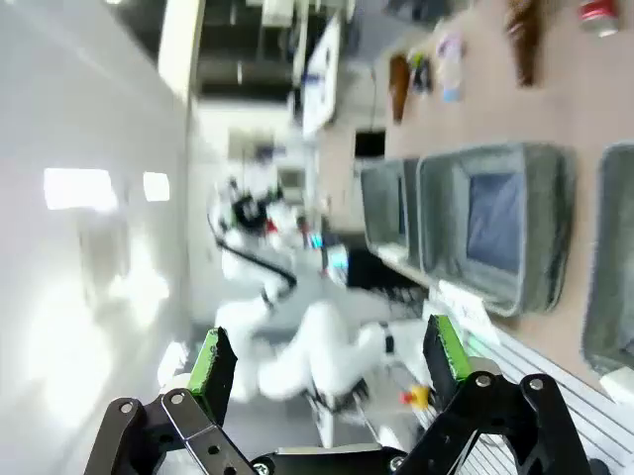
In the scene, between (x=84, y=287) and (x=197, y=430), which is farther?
(x=84, y=287)

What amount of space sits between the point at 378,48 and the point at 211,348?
425.1 cm

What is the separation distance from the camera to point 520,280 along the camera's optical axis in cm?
38.6

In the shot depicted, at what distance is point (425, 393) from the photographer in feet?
3.299

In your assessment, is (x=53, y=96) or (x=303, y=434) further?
(x=303, y=434)

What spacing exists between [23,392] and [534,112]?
242.7 cm

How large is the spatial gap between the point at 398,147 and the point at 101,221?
2.615 meters

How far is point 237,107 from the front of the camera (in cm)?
565.7

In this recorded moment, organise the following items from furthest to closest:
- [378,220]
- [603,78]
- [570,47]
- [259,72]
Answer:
[259,72]
[378,220]
[570,47]
[603,78]

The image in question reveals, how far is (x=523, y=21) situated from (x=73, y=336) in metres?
2.813

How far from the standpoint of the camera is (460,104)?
65.5 centimetres

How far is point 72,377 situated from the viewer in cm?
197.4

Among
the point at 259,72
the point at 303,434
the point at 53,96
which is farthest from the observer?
the point at 259,72

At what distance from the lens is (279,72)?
562.5 centimetres

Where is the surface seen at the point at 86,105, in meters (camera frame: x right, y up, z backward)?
(-1.793, 1.075, -2.251)

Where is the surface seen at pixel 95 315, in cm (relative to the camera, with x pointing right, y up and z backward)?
(-176.6, -56.8, -245.6)

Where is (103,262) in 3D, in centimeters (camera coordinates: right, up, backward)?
(-179.1, -15.8, -265.3)

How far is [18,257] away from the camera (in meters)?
1.532

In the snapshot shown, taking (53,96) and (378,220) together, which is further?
(53,96)

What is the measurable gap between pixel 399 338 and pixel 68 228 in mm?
2330

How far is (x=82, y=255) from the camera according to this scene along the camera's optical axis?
7.577 ft

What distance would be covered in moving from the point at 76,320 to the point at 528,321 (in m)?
2.682

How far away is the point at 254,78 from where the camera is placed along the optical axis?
559.8 centimetres
